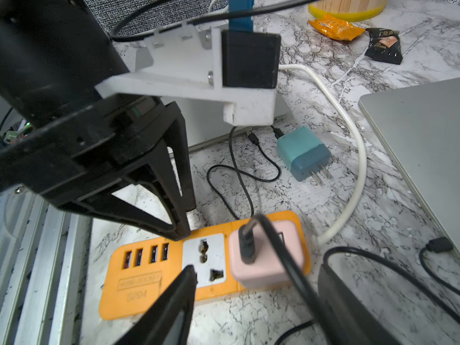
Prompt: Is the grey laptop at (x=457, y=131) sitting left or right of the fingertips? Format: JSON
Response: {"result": "right"}

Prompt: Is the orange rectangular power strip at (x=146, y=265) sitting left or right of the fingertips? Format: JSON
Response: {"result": "left"}

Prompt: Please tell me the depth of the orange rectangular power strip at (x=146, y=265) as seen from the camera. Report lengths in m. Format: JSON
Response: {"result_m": 0.154}

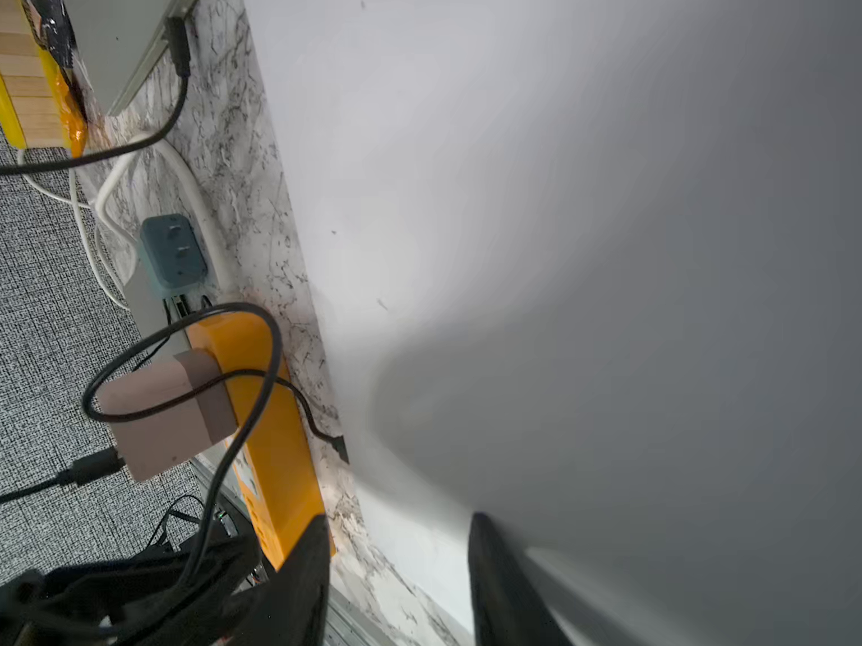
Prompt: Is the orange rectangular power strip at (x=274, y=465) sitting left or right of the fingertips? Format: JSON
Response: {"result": "left"}

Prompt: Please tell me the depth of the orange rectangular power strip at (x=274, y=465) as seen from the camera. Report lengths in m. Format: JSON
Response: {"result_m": 0.204}

